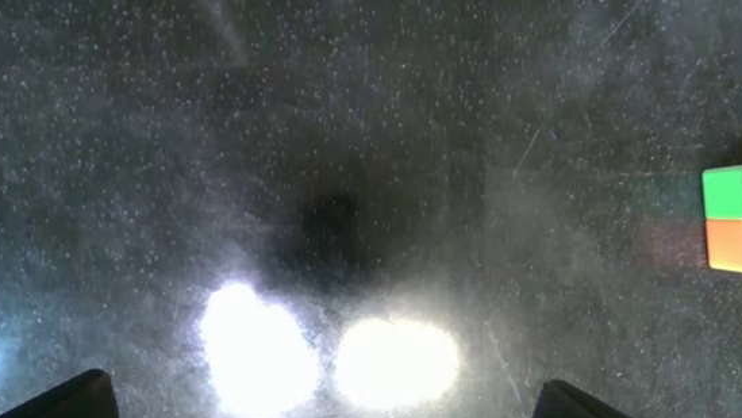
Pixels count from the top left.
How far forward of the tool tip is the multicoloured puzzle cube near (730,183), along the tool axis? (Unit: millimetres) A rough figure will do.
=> About 130 mm along the axis.
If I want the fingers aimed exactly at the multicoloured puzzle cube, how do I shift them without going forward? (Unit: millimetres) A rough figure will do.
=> Translate 191 mm right and 1 mm up.
